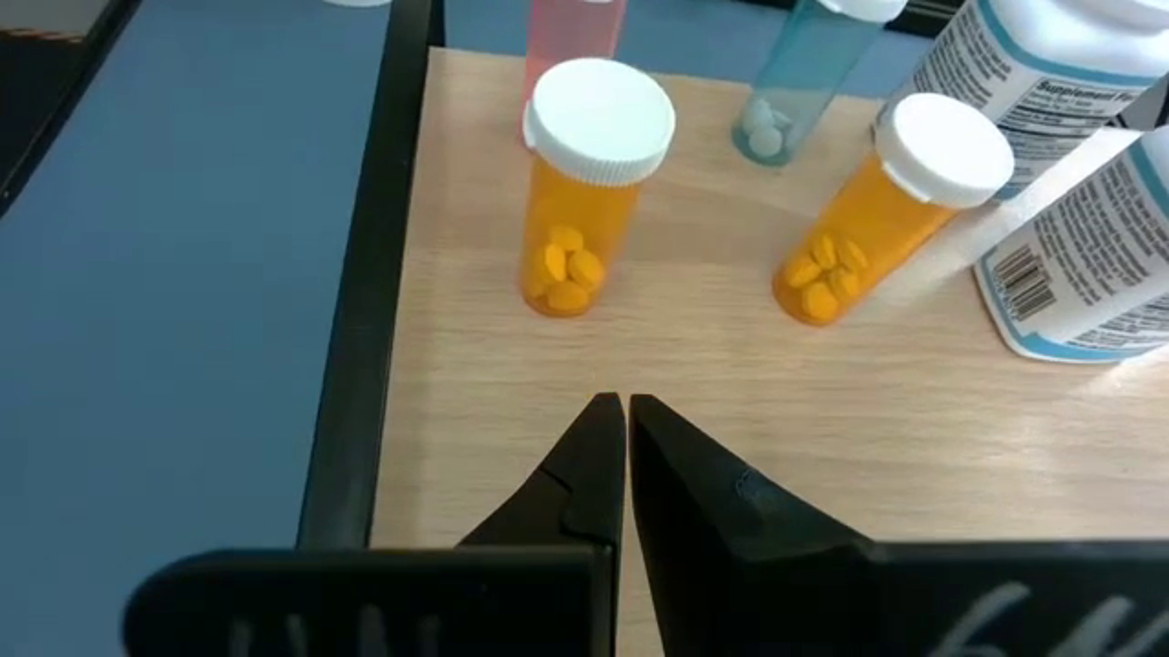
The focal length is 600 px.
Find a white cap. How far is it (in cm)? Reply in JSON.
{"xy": [598, 112], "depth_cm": 11.1}
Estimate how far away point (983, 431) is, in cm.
16.1
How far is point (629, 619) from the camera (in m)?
0.125
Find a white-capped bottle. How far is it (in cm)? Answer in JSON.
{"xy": [1049, 62], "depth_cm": 15.4}
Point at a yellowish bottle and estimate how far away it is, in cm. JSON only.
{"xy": [936, 170], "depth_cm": 11.6}
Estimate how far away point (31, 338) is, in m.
0.271
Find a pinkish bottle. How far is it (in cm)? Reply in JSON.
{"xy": [574, 26], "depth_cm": 14.4}
